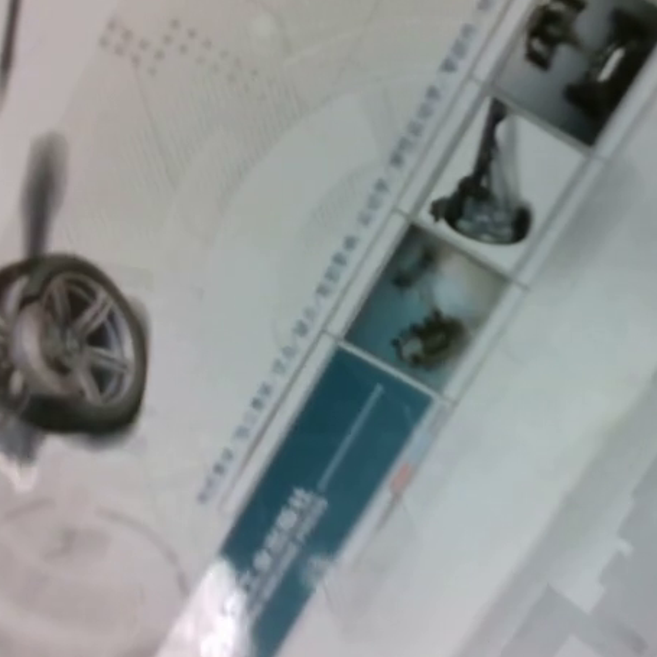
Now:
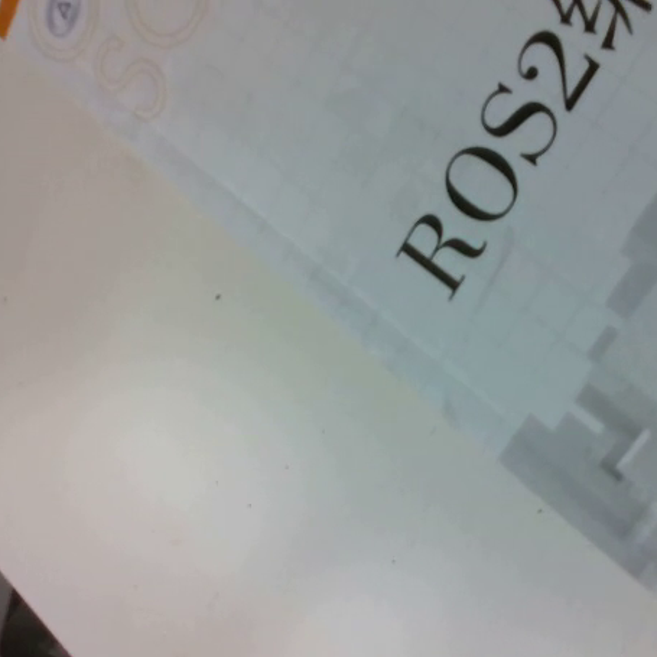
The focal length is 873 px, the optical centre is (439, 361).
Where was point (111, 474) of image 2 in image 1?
out of view
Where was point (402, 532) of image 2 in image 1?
out of view
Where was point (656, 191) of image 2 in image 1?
[513, 631]
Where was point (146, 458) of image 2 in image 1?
out of view
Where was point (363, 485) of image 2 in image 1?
out of view
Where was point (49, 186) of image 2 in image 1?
out of view
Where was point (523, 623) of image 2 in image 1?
out of view
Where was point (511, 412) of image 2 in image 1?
out of view
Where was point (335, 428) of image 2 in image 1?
out of view
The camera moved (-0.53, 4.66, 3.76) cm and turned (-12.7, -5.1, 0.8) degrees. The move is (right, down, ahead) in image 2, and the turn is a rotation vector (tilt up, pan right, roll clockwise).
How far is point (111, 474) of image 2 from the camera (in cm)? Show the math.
Same point in image 1: out of view, so can't triangulate
Estimated depth ≈ 26.3 cm
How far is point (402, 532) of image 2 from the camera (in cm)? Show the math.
Same point in image 1: out of view, so can't triangulate
Estimated depth ≈ 22.1 cm
